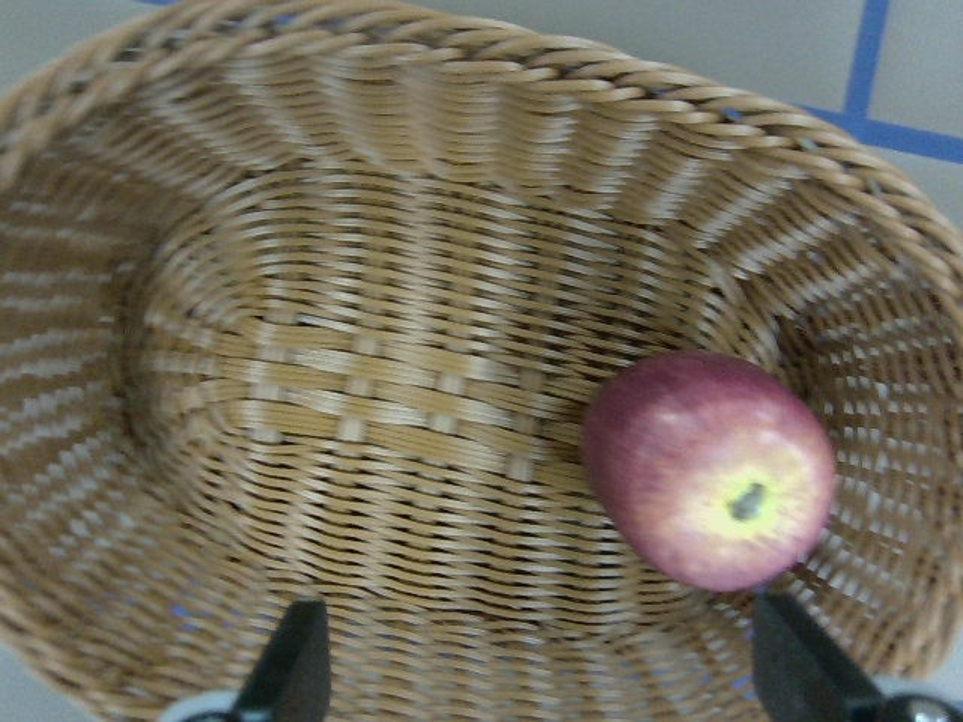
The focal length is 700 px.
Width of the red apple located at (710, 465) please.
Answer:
about 7.0cm
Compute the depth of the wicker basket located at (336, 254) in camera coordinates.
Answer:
about 25.7cm
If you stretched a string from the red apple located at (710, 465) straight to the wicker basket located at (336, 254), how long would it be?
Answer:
about 14.9cm
